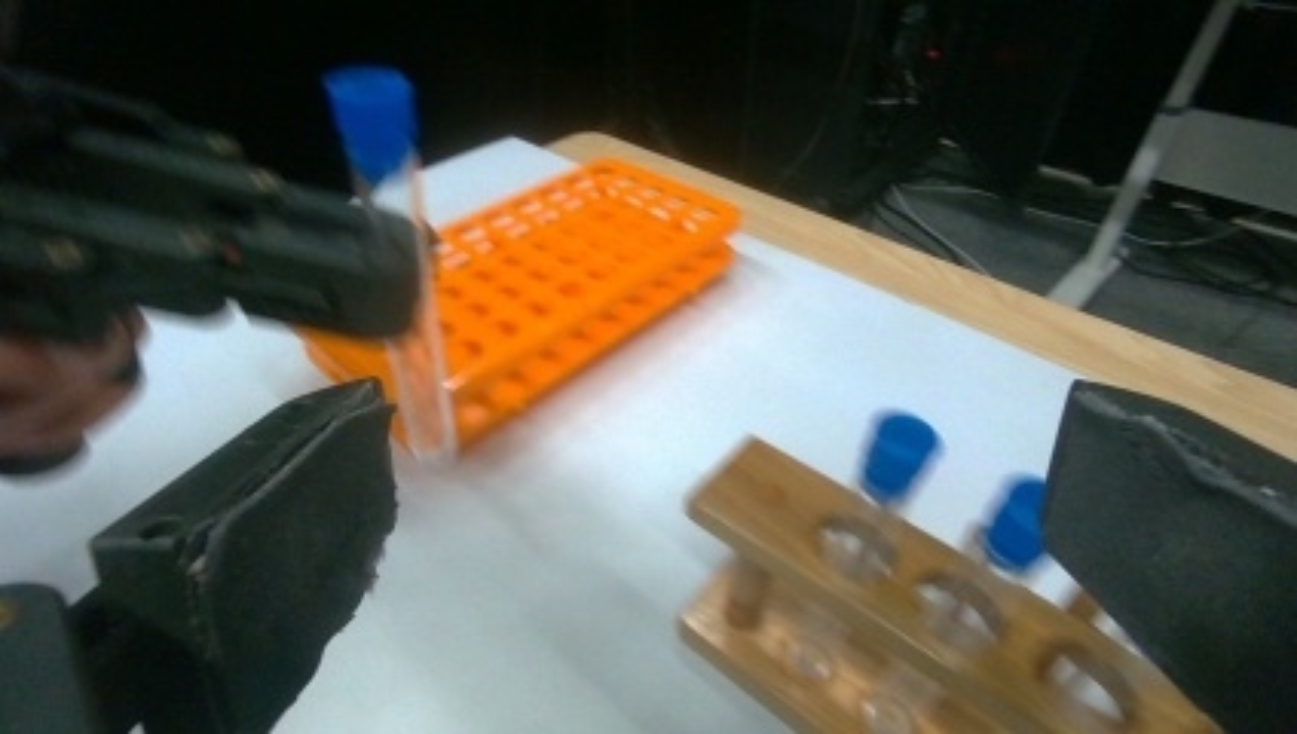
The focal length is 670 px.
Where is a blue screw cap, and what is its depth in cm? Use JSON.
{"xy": [371, 93], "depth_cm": 14.2}
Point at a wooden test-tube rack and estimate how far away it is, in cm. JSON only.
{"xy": [763, 506], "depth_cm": 19.5}
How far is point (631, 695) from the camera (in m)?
0.237
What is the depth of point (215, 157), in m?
0.178
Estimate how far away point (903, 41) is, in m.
1.808
